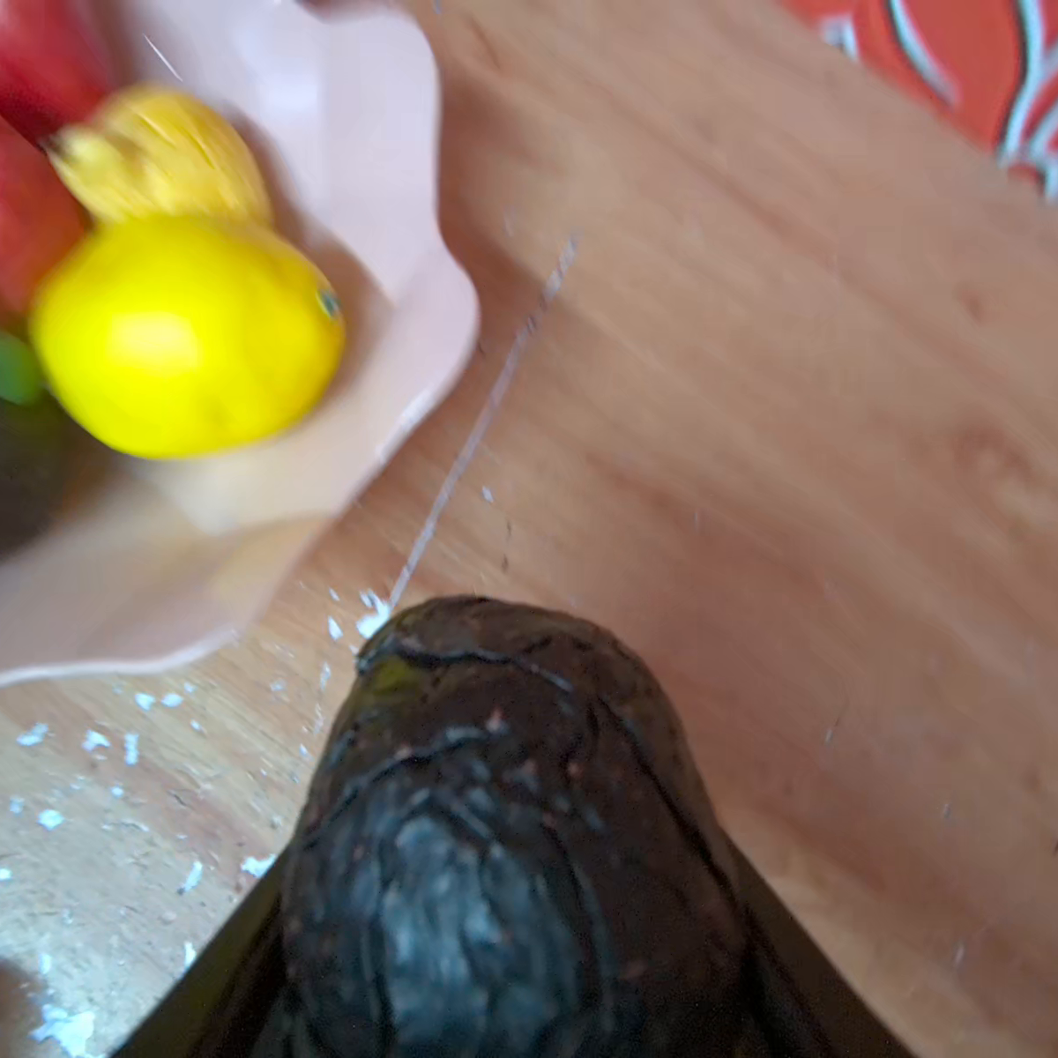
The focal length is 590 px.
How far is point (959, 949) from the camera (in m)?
0.214
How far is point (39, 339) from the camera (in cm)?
15.9
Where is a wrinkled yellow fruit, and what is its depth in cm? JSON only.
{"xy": [160, 156], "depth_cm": 17.2}
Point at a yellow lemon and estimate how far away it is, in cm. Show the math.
Pixel: (184, 324)
Edge pixels: (46, 369), (333, 293)
Size in the image = sqrt((333 - 46)^2 + (369 - 293)^2) = 297 px
Actual size ≈ 7.7 cm
Depth = focal length * actual size / size in the image = 590 * 7.7 / 297 = 15.3 cm
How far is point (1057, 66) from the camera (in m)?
0.279
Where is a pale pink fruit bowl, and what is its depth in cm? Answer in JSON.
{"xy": [154, 570], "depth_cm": 17.1}
